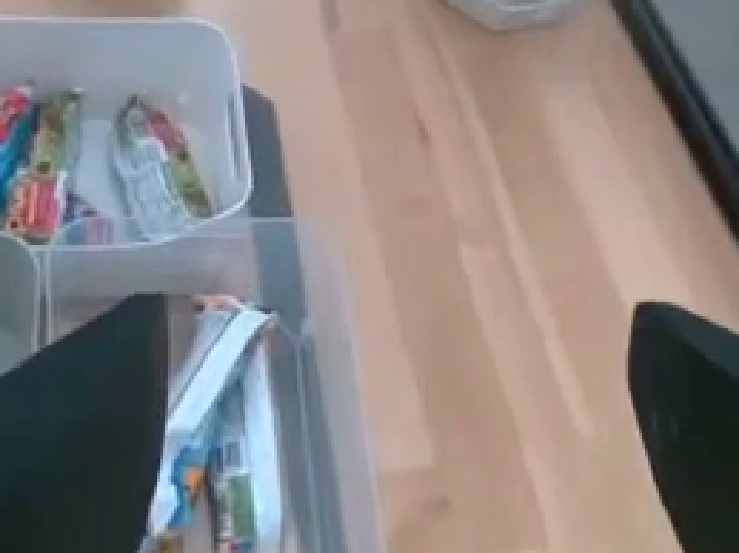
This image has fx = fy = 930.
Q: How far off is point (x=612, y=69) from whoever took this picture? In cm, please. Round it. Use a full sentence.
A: As far as I can tell, point (x=612, y=69) is 69 cm from the camera.
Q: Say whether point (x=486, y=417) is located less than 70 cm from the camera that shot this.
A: yes
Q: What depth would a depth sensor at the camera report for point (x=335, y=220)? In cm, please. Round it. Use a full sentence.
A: The depth of point (x=335, y=220) is 56 cm.
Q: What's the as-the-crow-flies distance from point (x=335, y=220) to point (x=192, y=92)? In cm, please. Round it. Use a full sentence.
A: Point (x=335, y=220) and point (x=192, y=92) are 11 cm apart.
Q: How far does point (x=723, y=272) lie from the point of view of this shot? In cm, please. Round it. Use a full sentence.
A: Point (x=723, y=272) sits 60 cm from the camera.
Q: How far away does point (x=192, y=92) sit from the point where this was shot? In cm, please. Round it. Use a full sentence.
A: From the lens, point (x=192, y=92) is about 54 cm away.
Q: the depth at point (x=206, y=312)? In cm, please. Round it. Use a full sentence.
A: In this image, the depth of point (x=206, y=312) is roughly 47 cm.
